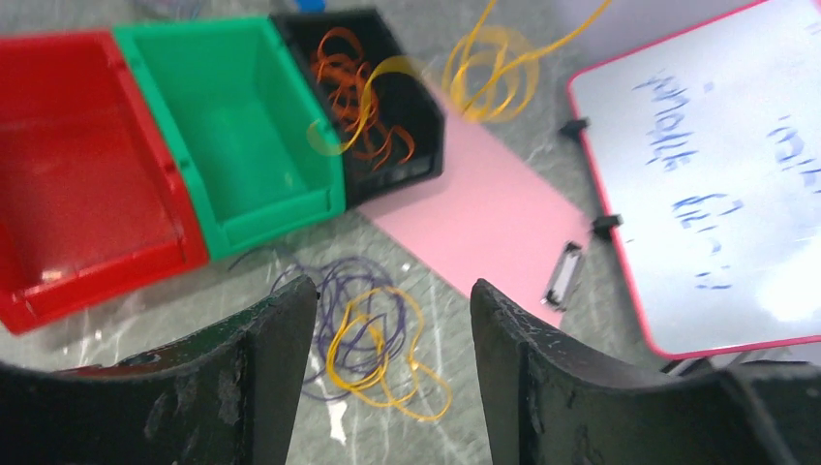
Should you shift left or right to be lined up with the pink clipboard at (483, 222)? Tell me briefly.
Looks like right.

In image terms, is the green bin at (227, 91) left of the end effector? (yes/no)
yes

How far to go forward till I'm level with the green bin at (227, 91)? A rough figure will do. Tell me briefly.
278mm in the pointing direction.

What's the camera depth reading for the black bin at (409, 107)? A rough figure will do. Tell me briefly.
About 434mm from the camera.

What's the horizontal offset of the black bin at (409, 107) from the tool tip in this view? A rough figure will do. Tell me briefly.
3mm right, more or less.

